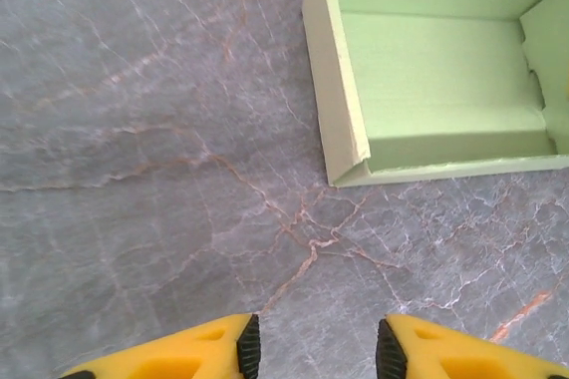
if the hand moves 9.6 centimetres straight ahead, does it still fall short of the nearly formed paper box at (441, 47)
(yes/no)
yes
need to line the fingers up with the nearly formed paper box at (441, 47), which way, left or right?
right
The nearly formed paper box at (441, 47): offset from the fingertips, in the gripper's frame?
7.2 centimetres right, 4.6 centimetres up, 17.7 centimetres forward
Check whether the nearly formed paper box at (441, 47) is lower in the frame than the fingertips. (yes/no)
no
